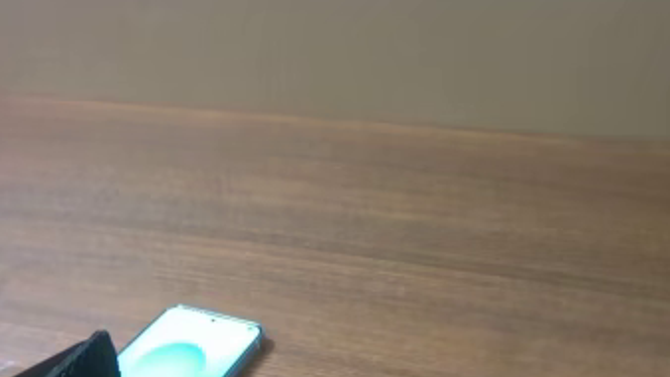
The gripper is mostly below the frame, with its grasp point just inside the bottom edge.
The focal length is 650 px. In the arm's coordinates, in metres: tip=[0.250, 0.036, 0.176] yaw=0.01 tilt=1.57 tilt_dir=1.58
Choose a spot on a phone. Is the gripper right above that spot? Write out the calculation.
Phone: pixel (183, 360)
Spot straight below the gripper: below the picture
Error right in the picture ≈ -0.138 m
Error up in the picture ≈ 0.197 m
Picture right, in the arm's axes = (cos(yaw), sin(yaw)) = (cos(0.01), sin(0.01)) = (1.000, 0.010)
Picture up, in the arm's axes = (-sin(yaw), cos(yaw)) = (-0.010, 1.000)
Move = error right × picture right + error up × picture up = -0.138 × (1.000, 0.010) + 0.197 × (-0.010, 1.000) = (-0.140, 0.196) m
Target = tip + move = (0.250, 0.036) + (-0.140, 0.196) = (0.110, 0.232) m
Length of the move = √((-0.140)² + 0.196²) = 0.241 m
Lined up (within 0.02 m)? 0.241 ≥ 0.02, so no
